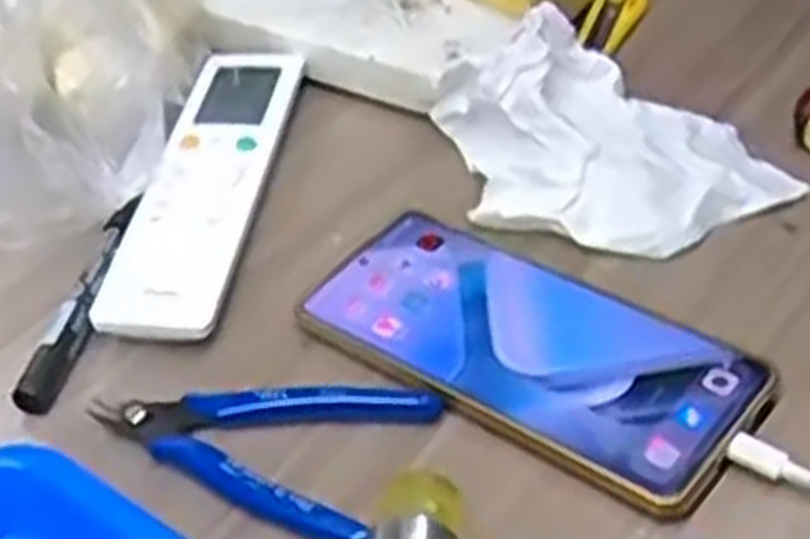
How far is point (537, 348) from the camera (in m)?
0.46
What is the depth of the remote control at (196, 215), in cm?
54.7
